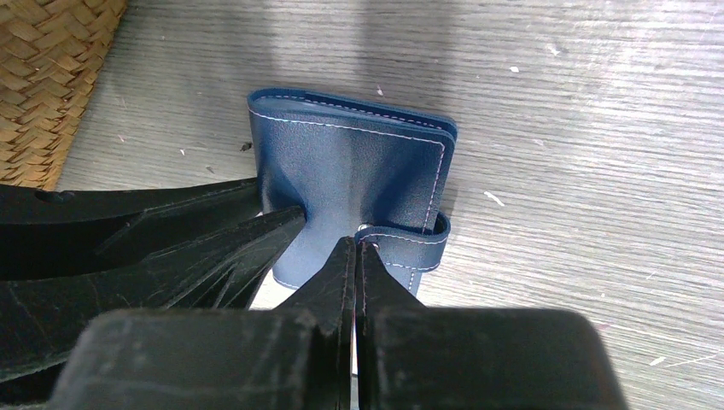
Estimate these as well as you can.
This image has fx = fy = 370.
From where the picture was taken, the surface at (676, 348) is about 171 mm away.
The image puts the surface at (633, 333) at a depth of 172 mm.
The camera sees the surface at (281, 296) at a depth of 234 mm.
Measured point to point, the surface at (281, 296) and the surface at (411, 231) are 119 mm apart.
